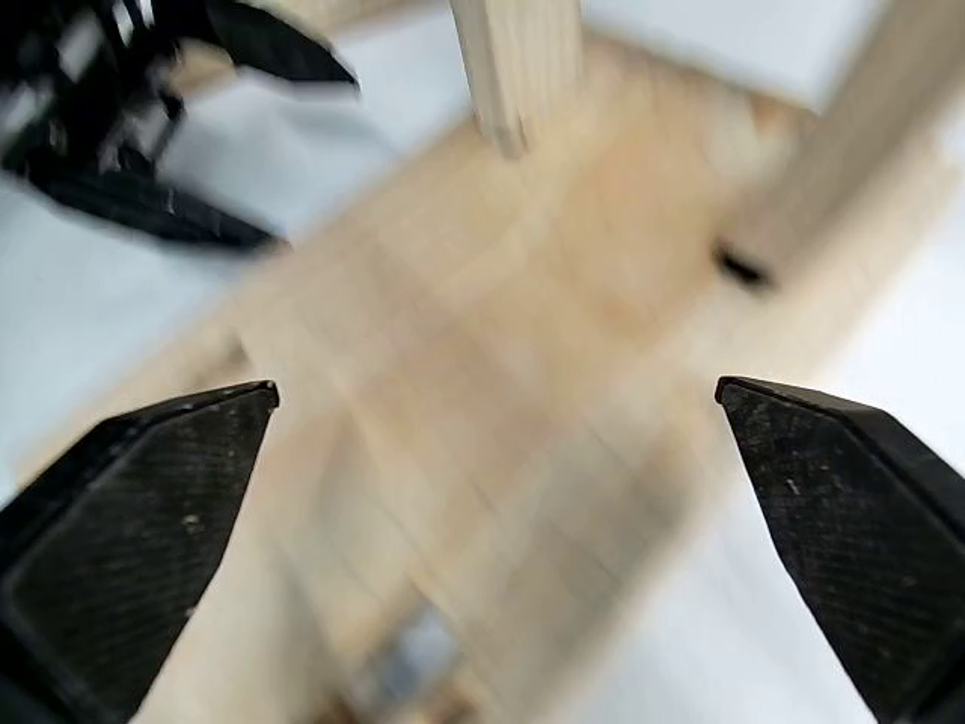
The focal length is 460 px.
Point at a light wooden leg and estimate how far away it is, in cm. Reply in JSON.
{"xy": [520, 44], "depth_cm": 15.5}
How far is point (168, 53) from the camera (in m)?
0.179
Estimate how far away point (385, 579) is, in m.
0.114
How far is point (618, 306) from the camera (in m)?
0.138
